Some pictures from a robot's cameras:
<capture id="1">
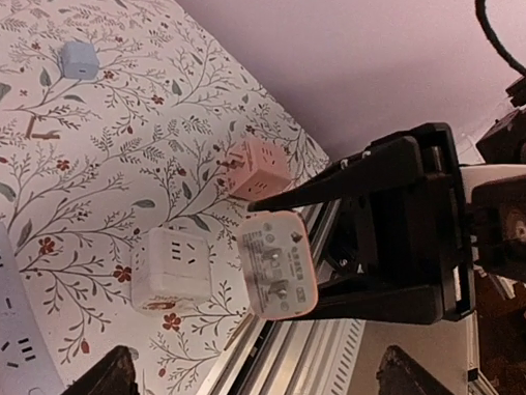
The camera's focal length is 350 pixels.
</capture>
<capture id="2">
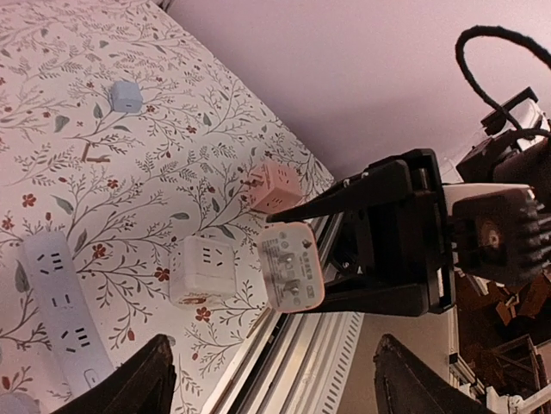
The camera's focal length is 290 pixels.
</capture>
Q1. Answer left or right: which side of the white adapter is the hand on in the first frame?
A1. right

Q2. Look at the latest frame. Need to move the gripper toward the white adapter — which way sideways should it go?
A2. left

